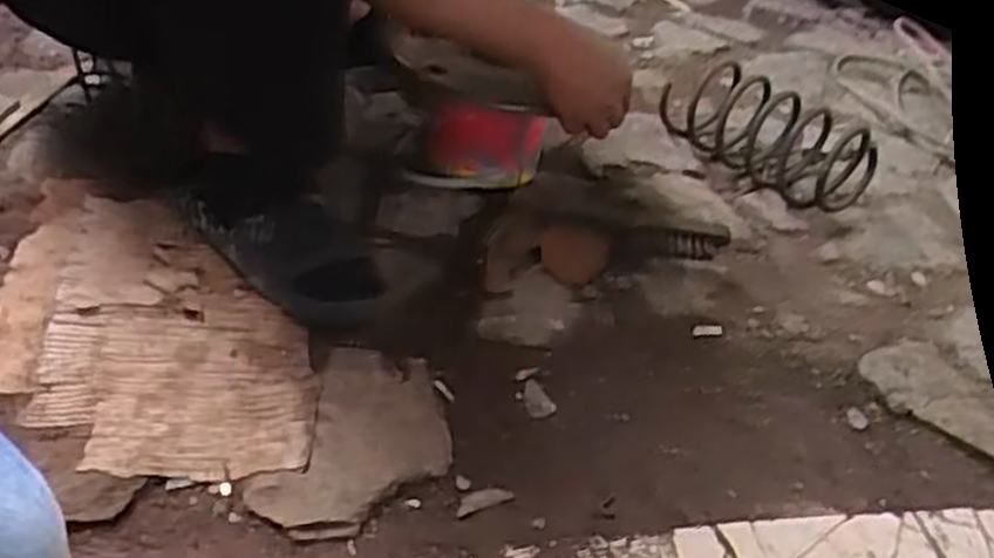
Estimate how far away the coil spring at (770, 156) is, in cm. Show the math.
Opposite edges: (663, 86), (868, 186)
Actual span ≈ 31.6 cm
Span in pixels = √((868 - 663)² + (186 - 86)²) = 228 px
Focal length ≈ 940 px
Distance = focal length · actual span / span in pixels = 940 · 31.6 / 228 = 130.3 cm
